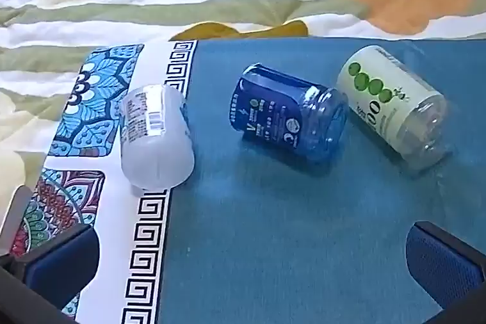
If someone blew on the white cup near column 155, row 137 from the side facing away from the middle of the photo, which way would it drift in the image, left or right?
right
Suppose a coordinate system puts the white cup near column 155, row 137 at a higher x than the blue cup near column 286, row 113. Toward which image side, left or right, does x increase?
left
